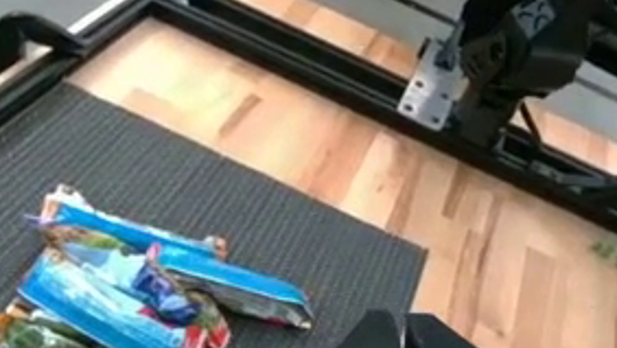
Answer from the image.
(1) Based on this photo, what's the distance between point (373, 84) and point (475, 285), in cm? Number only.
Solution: 27.0
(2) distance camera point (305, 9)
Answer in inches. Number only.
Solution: 33.9
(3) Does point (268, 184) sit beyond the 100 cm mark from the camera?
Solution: no
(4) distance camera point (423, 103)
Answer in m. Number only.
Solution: 0.752
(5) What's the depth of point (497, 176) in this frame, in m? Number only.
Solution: 0.728
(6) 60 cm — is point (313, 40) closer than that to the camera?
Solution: no
